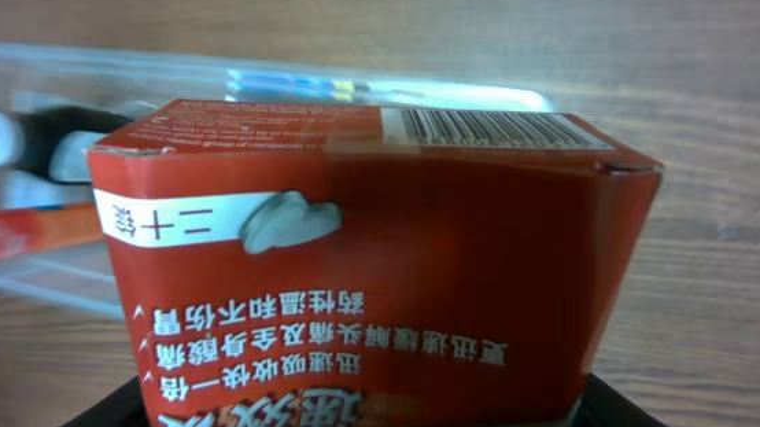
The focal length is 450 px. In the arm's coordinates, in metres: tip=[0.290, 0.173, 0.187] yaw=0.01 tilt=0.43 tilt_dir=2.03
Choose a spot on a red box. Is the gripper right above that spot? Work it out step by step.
Red box: at (366, 276)
Spot straight below the gripper: (361, 355)
Offset right in the picture ~ 0.007 m
Offset up in the picture ~ 0.025 m
Picture right, in the arm's axes = (cos(yaw), sin(yaw)) = (cos(0.01), sin(0.01)) = (1.000, 0.010)
Picture up, in the arm's axes = (-sin(yaw), cos(yaw)) = (-0.010, 1.000)
Move = offset right * picture right + offset up * picture up = 0.007 * (1.000, 0.010) + 0.025 * (-0.010, 1.000) = (0.007, 0.025) m
New position = tip + move = (0.290, 0.173) + (0.007, 0.025) = (0.297, 0.198) m
Length of the move = sqrt(0.007**2 + 0.025**2) = 0.026 m
Lined up (within 0.02 m)? 0.026 >= 0.02, so no
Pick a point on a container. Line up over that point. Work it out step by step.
Container: at (10, 70)
Spot straight below the gripper: (361, 355)
Offset right in the picture ~ -0.332 m
Offset up in the picture ~ 0.117 m
Picture right, in the arm's axes = (cos(yaw), sin(yaw)) = (cos(0.01), sin(0.01)) = (1.000, 0.010)
Picture up, in the arm's axes = (-sin(yaw), cos(yaw)) = (-0.010, 1.000)
Move = offset right * picture right + offset up * picture up = -0.332 * (1.000, 0.010) + 0.117 * (-0.010, 1.000) = (-0.333, 0.114) m
New position = tip + move = (0.290, 0.173) + (-0.333, 0.114) = (-0.043, 0.287) m
Length of the move = sqrt((-0.333)**2 + 0.114**2) = 0.352 m
Lined up before moving (within 0.02 m)? 0.352 >= 0.02, so no
